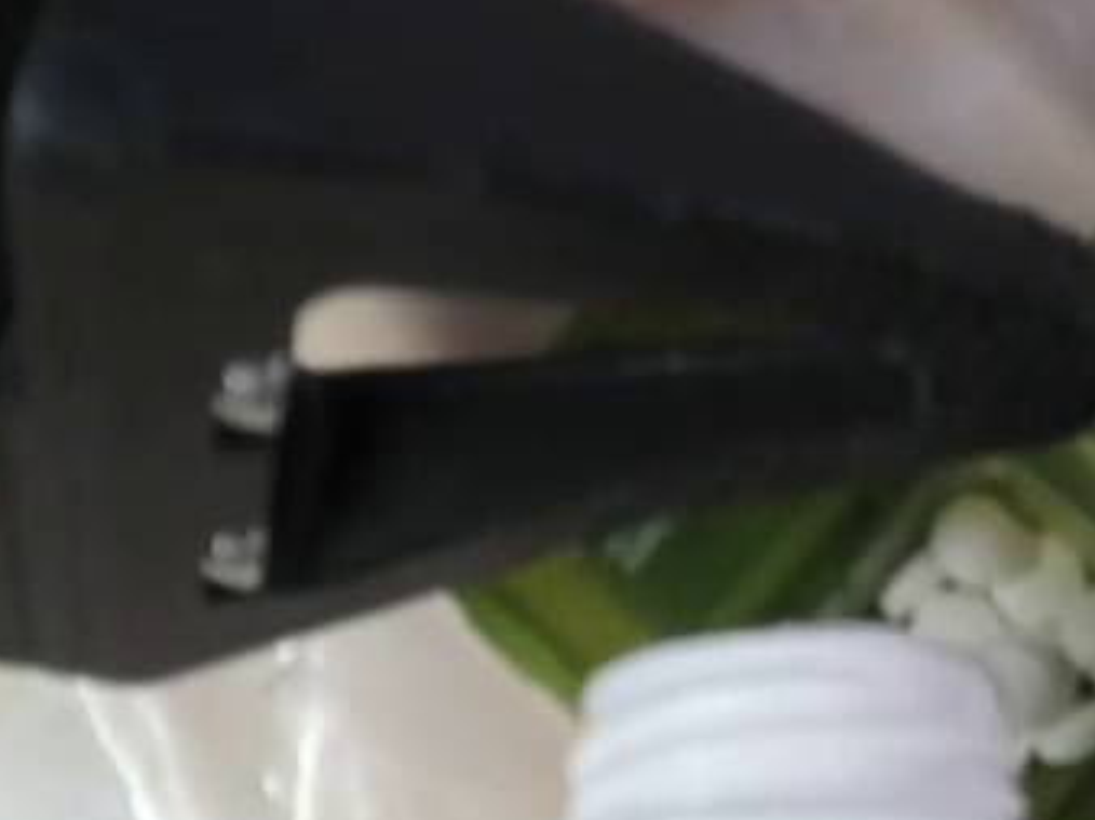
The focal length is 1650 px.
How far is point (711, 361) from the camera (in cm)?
12.1
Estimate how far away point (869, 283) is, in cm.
9.9
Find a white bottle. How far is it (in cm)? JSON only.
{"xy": [801, 792], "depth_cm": 8.0}
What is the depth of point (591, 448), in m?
0.116
